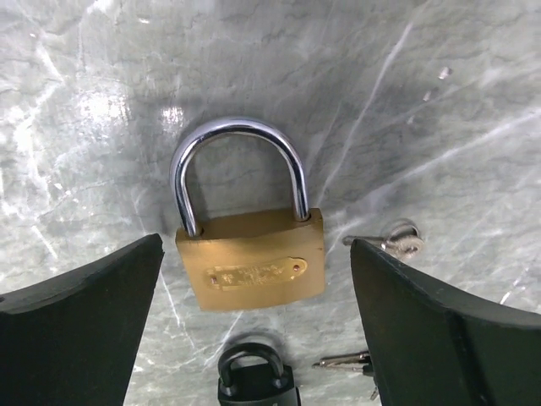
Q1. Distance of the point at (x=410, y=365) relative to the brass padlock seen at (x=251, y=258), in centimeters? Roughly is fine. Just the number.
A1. 8

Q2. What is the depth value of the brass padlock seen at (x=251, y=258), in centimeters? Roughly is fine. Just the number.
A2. 15

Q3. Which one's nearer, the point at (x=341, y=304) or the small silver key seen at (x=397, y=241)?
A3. small silver key seen at (x=397, y=241)

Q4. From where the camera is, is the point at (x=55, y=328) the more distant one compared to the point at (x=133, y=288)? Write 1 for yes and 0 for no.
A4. 0

